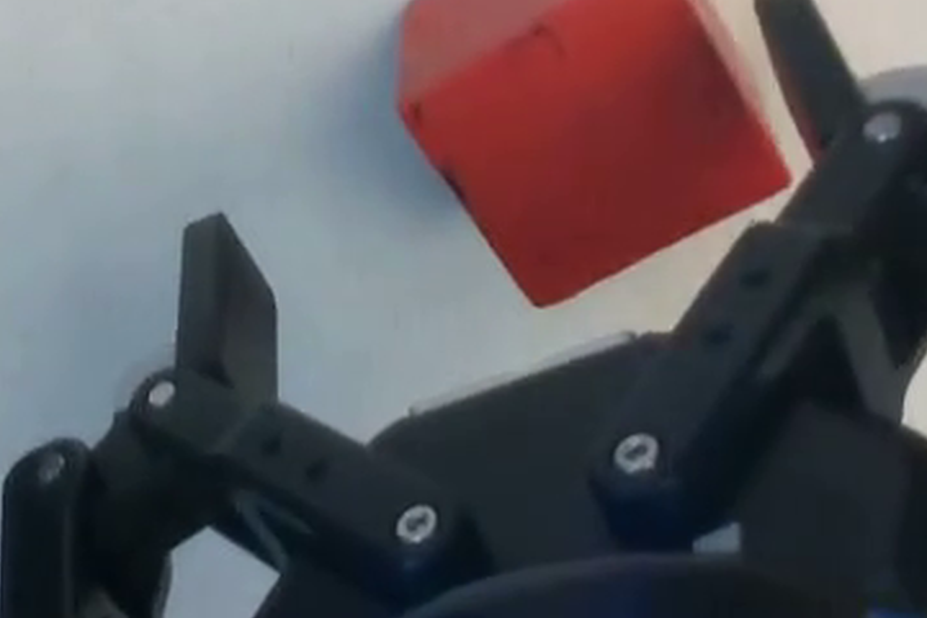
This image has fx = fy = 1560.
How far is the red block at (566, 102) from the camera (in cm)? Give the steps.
True size: about 5.0 cm
Edge pixels: (441, 173), (715, 19)
Size in the image = sqrt((715 - 441)^2 + (173 - 19)^2) = 314 px
Distance = focal length * true size / size in the image = 1560 * 5.0 / 314 = 24.8 cm
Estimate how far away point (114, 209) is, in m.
0.337
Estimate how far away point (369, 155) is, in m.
0.323
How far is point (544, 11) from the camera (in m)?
0.250
